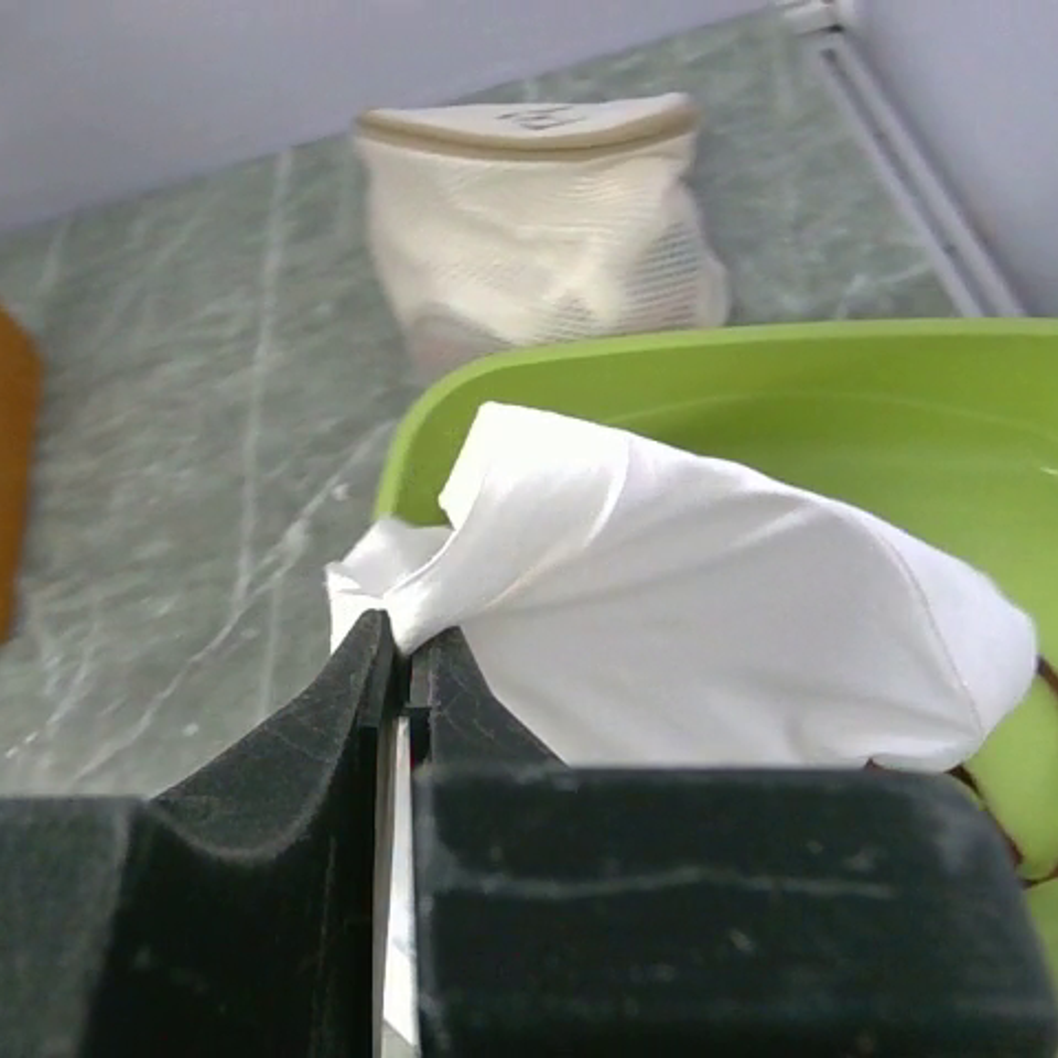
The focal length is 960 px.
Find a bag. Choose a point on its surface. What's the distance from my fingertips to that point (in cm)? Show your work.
Where the fingertips would meet: pixel (412, 645), depth ≈ 14.9 cm
Bag: pixel (538, 247), depth ≈ 42.2 cm
Forward = object depth − fingertip depth = 42.2 − 14.9 = 27.3 cm
Right of the fingertips ≈ 4.5 cm
Down from the fingertips ≈ -14.1 cm
Straight-line distance = √(forward² + right² + down²) = √(27.3² + 4.5² + (-14.1)²) = 31.1 cm
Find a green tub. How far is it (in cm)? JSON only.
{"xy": [1039, 439], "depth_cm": 44.5}
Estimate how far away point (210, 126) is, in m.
0.59
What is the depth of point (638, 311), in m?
0.43
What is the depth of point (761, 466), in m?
0.47
